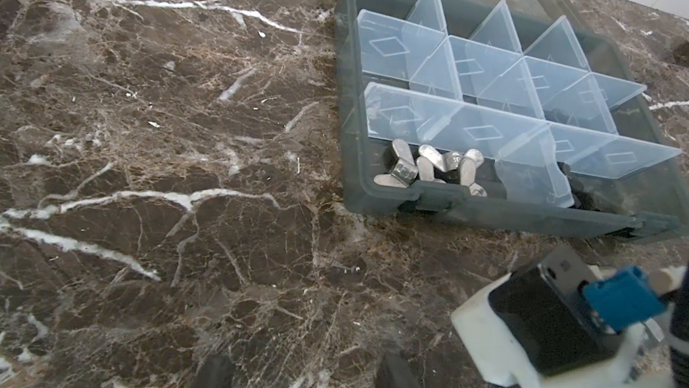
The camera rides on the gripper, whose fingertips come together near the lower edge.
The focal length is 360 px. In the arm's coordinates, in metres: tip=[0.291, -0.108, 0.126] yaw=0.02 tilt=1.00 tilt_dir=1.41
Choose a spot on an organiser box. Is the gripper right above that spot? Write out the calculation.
Organiser box: pixel (513, 218)
Going straight down, the gripper lands at: (242, 379)
Gap right in the image ~ 0.181 m
Gap up in the image ~ 0.095 m
Image right, in the arm's axes = (cos(yaw), sin(yaw)) = (cos(0.02), sin(0.02)) = (1.000, 0.020)
Image up, in the arm's axes = (-sin(yaw), cos(yaw)) = (-0.020, 1.000)
Move = gap right * image right + gap up * image up = 0.181 * (1.000, 0.020) + 0.095 * (-0.020, 1.000) = (0.179, 0.099) m
New position = tip + move = (0.291, -0.108) + (0.179, 0.099) = (0.470, -0.009) m
Distance to move = sqrt(0.179**2 + 0.099**2) = 0.205 m
Lined up (within 0.02 m)? 0.205 >= 0.02, so no
